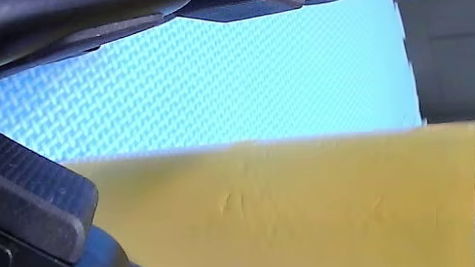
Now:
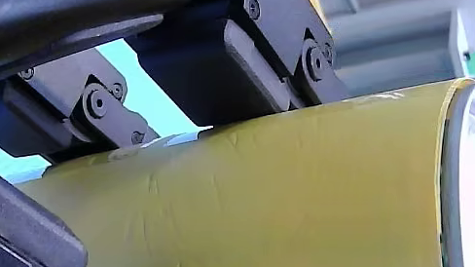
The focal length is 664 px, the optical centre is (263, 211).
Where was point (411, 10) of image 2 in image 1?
out of view
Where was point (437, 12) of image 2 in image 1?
out of view
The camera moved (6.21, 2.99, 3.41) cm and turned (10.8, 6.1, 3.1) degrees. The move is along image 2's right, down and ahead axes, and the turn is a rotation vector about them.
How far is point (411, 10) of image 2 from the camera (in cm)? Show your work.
Same point in image 1: out of view, so can't triangulate
Depth by eye ≈ 236.2 cm
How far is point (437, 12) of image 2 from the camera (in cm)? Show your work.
Same point in image 1: out of view, so can't triangulate
Depth by eye ≈ 232.6 cm
